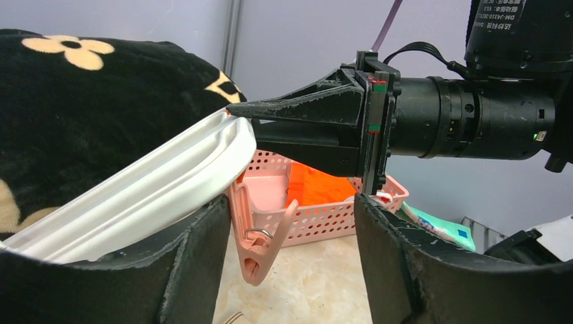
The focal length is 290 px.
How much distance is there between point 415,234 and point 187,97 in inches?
17.69

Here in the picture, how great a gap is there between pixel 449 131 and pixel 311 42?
0.605 m

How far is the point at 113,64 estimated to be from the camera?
39.8cm

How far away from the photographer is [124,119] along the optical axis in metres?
0.370

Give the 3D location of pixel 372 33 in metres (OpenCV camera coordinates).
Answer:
(0.179, -0.282, 0.637)

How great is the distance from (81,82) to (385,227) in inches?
15.46

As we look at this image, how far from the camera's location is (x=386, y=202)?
17.96 inches

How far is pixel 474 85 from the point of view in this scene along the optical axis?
0.186 meters

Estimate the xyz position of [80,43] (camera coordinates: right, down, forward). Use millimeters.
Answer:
(-292, -164, 399)

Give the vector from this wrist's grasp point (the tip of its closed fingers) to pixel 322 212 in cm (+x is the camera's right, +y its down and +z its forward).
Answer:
(4.6, 5.5, 28.1)

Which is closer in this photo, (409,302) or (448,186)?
(409,302)

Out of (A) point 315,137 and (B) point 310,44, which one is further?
(B) point 310,44

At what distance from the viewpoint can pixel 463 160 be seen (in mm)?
612

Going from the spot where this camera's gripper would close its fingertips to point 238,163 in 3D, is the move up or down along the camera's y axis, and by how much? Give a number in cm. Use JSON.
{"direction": "up", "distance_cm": 1.9}

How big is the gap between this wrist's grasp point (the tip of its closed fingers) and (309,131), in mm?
48

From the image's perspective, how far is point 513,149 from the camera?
18.6 cm

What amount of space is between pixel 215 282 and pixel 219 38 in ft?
2.692

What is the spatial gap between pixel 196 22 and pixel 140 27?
150 mm

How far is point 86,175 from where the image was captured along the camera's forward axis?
0.332 meters

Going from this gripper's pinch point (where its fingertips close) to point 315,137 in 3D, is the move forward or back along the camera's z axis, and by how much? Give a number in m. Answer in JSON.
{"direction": "forward", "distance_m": 0.026}

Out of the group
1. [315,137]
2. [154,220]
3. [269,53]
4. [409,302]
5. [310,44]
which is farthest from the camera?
[269,53]

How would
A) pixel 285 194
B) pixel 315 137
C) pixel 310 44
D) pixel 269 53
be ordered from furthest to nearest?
pixel 269 53, pixel 310 44, pixel 285 194, pixel 315 137

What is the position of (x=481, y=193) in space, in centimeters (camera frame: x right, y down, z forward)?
(40.2, 6.6, 61.1)

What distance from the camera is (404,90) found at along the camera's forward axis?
0.186 meters

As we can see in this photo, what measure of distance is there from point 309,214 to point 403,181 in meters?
0.363

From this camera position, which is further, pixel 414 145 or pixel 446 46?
pixel 446 46

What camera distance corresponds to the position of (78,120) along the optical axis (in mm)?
323
